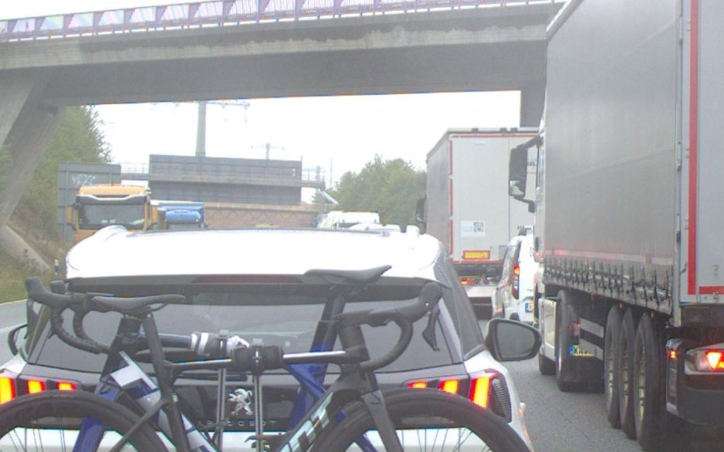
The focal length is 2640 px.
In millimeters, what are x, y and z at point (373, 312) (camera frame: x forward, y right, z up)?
(7129, 32, -232)

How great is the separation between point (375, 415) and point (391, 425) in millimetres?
79

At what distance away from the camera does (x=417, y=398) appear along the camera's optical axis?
732 centimetres

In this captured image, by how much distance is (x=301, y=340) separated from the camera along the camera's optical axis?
23.3ft

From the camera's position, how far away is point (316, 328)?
7.03m

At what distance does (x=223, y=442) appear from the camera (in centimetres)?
706

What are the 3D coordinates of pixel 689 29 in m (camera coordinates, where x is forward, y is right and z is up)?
(16.74, 2.07, 1.23)

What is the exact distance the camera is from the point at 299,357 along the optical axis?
23.2 feet

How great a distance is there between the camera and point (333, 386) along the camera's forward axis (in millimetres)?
7019

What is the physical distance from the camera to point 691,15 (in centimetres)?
1677

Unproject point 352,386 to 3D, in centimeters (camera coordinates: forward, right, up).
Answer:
(700, -3, -42)

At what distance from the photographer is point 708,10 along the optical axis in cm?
1640

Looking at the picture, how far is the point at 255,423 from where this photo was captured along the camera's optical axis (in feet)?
24.3
